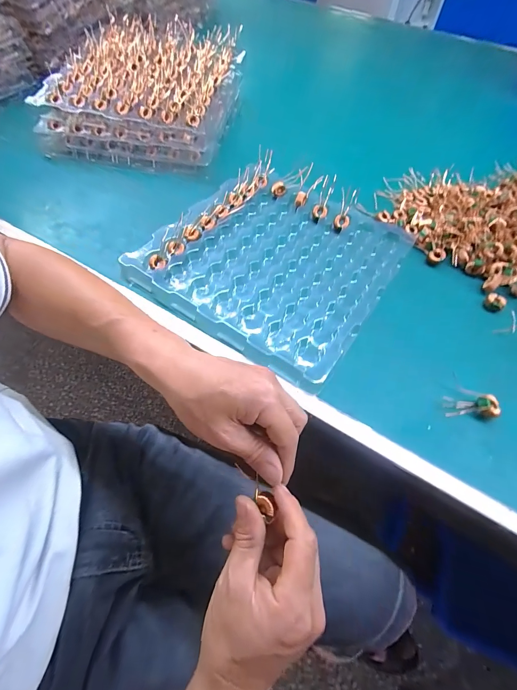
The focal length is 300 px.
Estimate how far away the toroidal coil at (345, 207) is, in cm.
45.0
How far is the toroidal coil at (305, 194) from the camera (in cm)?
46.1
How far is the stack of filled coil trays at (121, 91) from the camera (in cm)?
53.7
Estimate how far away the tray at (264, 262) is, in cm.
40.2
